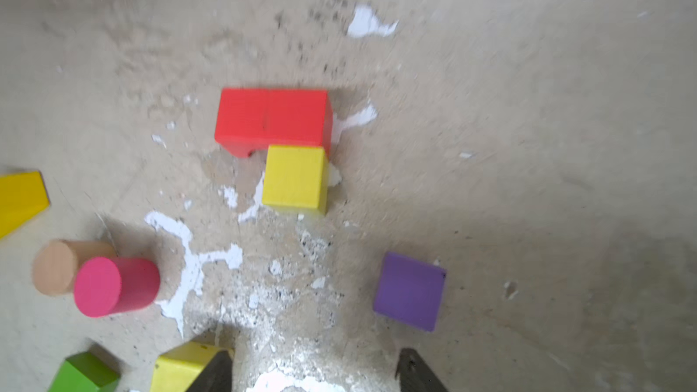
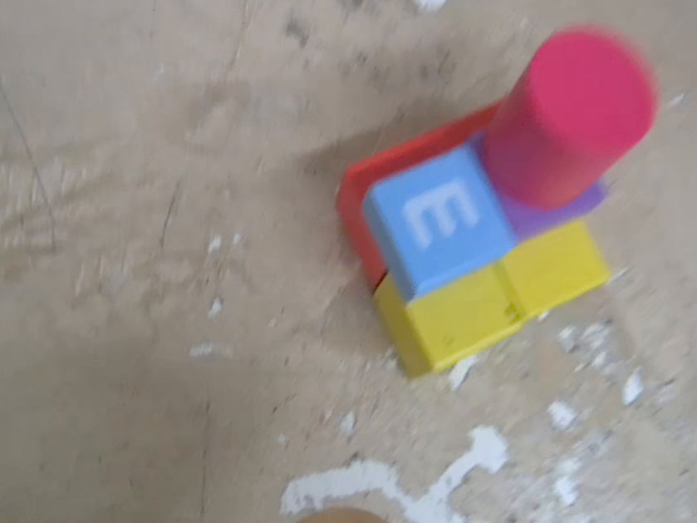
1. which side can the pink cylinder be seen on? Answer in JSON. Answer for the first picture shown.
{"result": "left"}
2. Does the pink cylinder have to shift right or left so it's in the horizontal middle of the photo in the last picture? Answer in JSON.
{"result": "left"}
